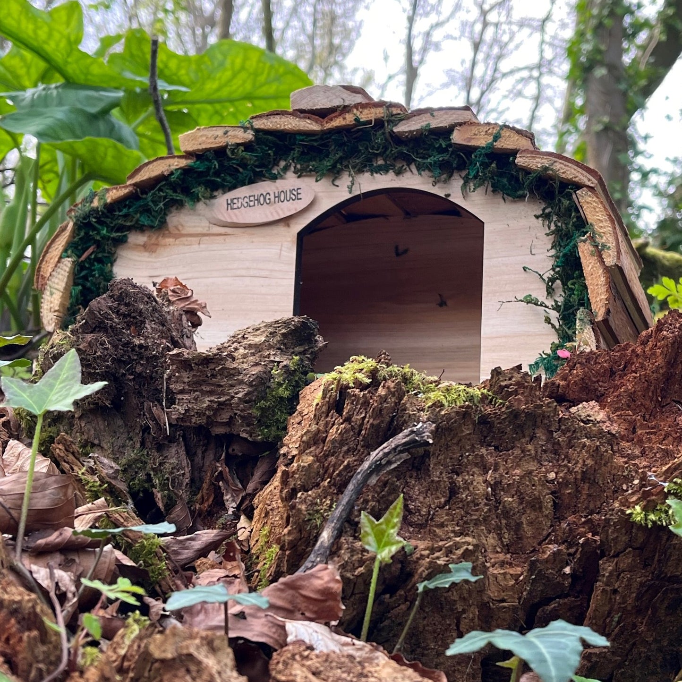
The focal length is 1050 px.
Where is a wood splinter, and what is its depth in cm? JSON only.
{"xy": [362, 480], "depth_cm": 52.4}
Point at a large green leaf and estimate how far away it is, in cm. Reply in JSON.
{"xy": [216, 78], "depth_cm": 100.6}
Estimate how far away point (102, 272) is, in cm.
82.6
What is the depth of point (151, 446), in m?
0.599
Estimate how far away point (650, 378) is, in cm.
57.3
